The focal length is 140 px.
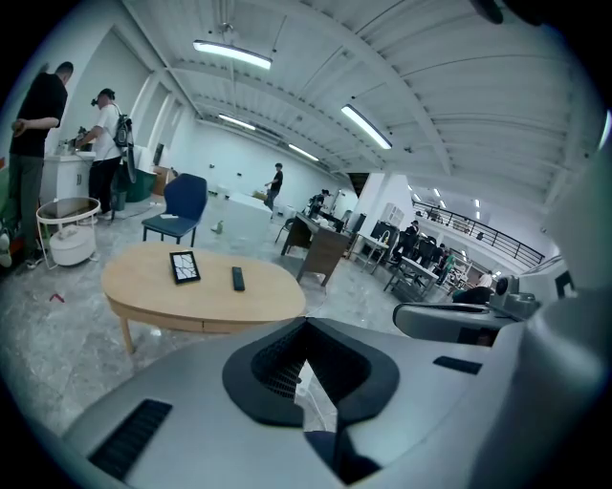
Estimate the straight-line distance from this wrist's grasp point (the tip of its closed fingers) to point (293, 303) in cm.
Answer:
62.8

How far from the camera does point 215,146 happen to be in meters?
3.886

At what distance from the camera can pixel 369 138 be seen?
267.0 cm

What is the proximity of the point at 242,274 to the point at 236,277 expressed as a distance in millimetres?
51

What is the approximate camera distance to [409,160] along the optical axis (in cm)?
264.3

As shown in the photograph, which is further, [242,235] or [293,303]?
[242,235]

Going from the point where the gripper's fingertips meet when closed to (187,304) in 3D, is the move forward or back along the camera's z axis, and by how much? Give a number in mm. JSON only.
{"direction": "forward", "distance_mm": 310}

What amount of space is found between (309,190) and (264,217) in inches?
142.97

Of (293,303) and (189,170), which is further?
(189,170)

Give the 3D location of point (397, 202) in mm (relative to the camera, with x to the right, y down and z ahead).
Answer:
(3044, -1422, 4191)

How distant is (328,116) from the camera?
2.513 m

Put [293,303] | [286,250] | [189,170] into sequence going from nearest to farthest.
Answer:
[293,303] < [286,250] < [189,170]

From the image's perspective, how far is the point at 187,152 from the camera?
3.592 m

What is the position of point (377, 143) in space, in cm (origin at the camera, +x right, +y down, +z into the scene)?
(167.6, -239.0, 273.7)

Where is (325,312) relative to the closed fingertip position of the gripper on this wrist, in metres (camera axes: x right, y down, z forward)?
(0.201, 0.644, 1.293)

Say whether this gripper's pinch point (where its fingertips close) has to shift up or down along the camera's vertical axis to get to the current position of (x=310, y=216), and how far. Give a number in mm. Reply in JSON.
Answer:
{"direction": "up", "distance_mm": 432}

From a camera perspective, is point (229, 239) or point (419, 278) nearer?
point (229, 239)

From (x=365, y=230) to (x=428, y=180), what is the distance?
2.067 metres

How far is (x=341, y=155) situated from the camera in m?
4.309

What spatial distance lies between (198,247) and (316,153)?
4631mm

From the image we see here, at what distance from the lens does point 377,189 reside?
12.744ft

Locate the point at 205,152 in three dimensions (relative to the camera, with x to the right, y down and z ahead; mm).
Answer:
(-3448, -3225, 3834)

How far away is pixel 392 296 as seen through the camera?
2.474 metres

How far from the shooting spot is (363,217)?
4.002 meters

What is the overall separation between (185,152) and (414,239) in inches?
291.30

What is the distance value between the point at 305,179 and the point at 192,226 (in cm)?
496.1

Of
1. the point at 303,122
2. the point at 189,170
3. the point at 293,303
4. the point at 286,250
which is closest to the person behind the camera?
the point at 293,303
